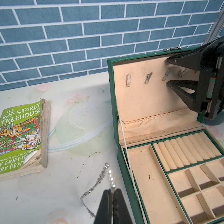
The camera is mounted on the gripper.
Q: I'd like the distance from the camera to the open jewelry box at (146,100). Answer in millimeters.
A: 255 millimeters
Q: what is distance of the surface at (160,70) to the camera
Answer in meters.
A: 0.230 meters
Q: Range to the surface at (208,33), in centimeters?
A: 66.2 centimeters
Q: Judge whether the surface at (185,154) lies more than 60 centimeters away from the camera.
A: no
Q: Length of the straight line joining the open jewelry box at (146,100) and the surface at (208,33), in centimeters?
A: 68.4 centimeters
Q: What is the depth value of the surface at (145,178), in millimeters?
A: 233 millimeters
